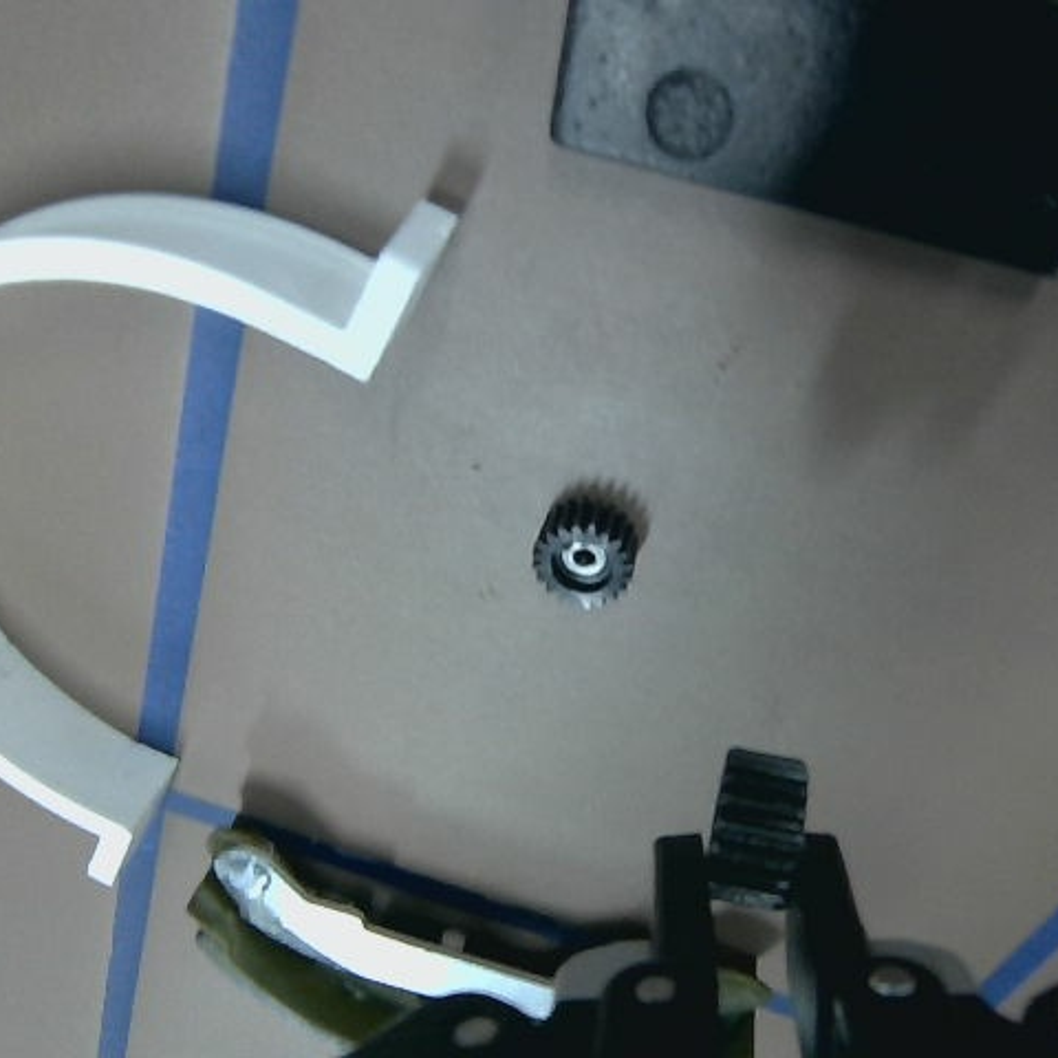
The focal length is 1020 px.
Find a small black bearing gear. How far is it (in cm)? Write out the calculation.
Position in the image: (763, 796)
Edges: (744, 907), (772, 754)
Apparent size = sqrt((772 - 744)^2 + (907 - 754)^2) = 156 px
Physical size ≈ 2.2 cm
Depth = focal length * physical size / apparent size = 1020 * 2.2 / 156 = 14.4 cm
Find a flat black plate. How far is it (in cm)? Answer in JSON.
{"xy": [838, 113], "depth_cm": 15.4}
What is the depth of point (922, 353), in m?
0.185
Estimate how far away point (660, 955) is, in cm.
12.2
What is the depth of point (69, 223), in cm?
17.9
